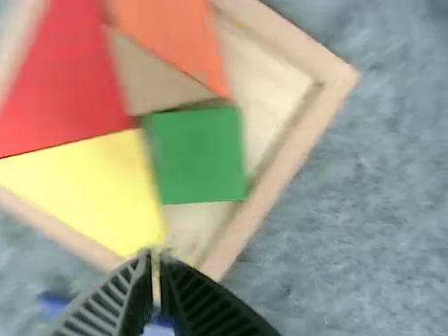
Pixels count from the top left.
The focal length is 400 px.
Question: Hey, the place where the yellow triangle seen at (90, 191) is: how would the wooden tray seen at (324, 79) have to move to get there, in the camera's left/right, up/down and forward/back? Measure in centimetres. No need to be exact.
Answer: 8cm left, then 4cm down, then 2cm forward

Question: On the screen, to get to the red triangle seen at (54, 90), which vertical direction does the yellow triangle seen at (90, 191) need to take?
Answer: Up

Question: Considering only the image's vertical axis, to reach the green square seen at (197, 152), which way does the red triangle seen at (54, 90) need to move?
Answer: Down

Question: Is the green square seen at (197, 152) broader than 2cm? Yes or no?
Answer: Yes

